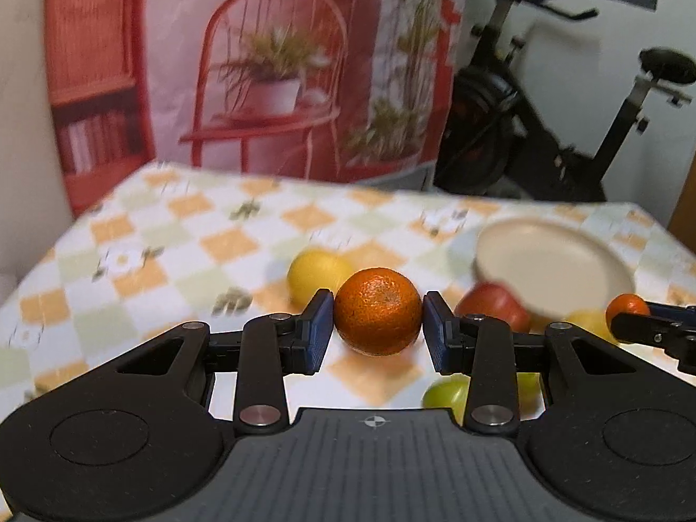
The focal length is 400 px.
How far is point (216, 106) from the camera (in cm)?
82.5
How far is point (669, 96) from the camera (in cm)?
94.1
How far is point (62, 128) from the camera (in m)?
0.579
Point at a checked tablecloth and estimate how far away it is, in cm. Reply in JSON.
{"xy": [136, 272], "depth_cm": 34.8}
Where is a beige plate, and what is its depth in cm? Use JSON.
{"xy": [551, 272], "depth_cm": 42.6}
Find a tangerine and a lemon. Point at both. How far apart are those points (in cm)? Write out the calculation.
Tangerine: at (377, 311), depth: about 14.3 cm
Lemon: at (316, 274), depth: about 32.2 cm
Offset in the image plane: about 5.3 cm
Depth offset = 32.2 - 14.3 = 17.9 cm
Total distance = sqrt(offset in the image plane^2 + depth offset^2) = sqrt(5.3^2 + 17.9^2) = 18.7 cm
